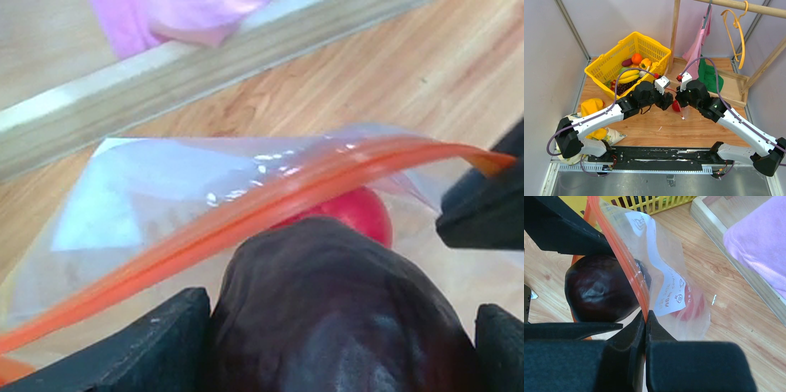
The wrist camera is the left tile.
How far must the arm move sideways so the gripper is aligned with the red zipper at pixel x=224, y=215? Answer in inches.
About 0.9 in left, I think.
